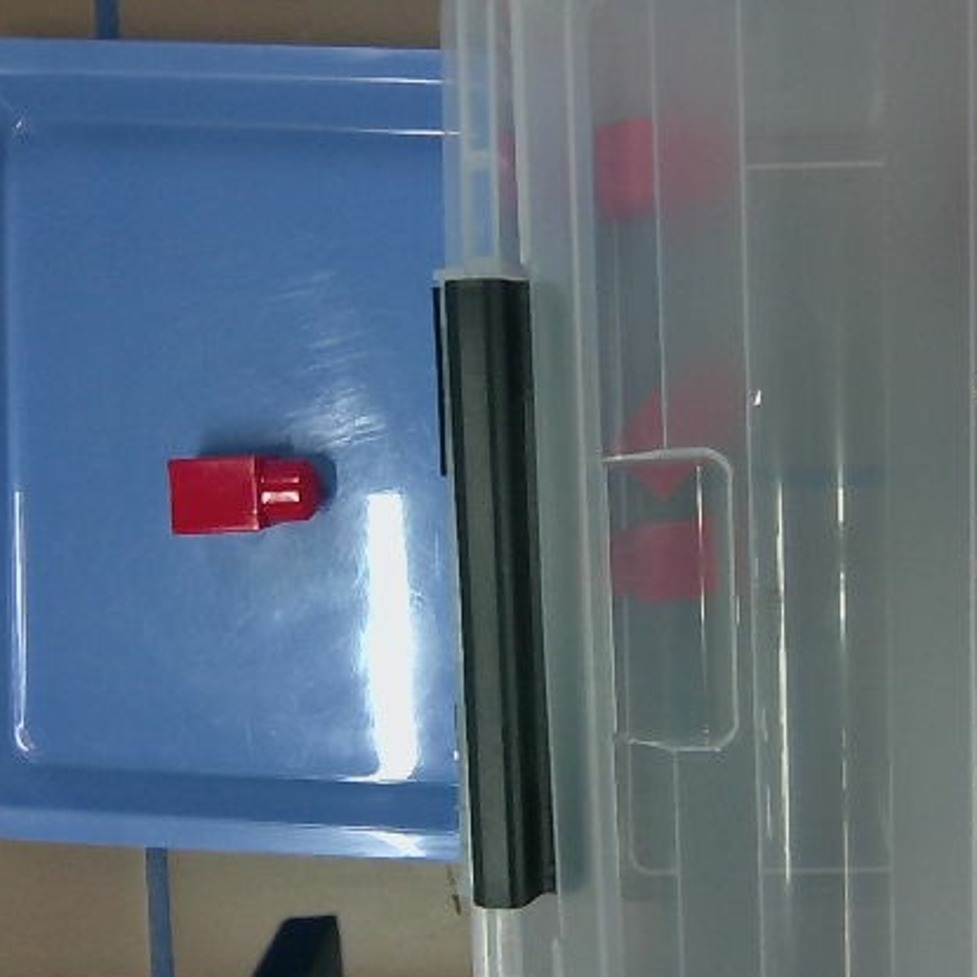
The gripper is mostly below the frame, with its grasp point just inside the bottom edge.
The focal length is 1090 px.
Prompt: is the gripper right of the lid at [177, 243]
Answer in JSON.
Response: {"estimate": true}

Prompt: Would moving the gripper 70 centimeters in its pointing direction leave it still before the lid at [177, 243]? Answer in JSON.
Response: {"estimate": false}

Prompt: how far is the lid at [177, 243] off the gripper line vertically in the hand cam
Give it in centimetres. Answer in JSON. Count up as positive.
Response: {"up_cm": 15.0}

